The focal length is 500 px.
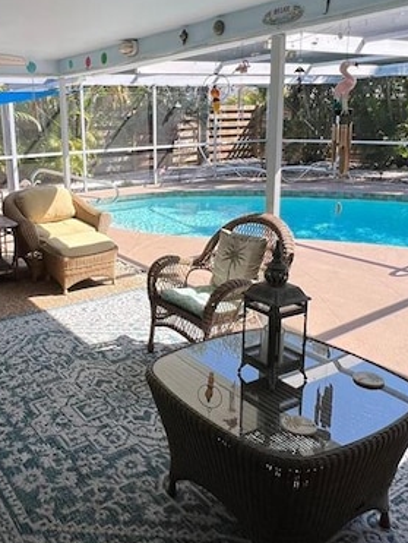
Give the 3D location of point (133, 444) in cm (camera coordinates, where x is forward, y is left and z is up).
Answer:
(243, 36, -81)

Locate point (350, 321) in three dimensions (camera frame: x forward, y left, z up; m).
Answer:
(3.93, -1.01, -0.33)

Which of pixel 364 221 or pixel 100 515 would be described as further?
pixel 364 221

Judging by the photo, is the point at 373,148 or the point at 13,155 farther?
the point at 373,148

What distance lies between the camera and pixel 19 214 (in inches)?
178

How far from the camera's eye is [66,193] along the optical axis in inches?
191

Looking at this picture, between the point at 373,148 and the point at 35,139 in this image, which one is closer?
the point at 35,139

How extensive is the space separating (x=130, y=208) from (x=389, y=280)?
5427mm

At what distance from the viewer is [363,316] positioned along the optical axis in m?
4.02

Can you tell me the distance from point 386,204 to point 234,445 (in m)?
8.70

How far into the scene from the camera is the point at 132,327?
12.1 ft

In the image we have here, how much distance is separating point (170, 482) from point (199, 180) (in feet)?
31.6

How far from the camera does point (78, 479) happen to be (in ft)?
7.14

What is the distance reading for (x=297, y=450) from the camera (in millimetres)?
1728

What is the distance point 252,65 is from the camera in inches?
323

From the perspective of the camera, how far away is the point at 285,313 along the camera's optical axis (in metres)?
2.13

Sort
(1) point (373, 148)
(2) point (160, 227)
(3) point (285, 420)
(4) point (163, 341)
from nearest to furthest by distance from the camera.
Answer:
(3) point (285, 420)
(4) point (163, 341)
(2) point (160, 227)
(1) point (373, 148)

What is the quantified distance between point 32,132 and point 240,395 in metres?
9.08

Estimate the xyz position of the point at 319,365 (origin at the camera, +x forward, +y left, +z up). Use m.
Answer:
(2.34, -0.47, -0.39)

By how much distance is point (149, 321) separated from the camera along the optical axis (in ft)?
12.3

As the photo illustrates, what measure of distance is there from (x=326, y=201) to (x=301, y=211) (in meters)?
0.80

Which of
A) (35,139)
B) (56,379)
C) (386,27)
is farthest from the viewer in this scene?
(35,139)

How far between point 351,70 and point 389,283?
15.2 ft
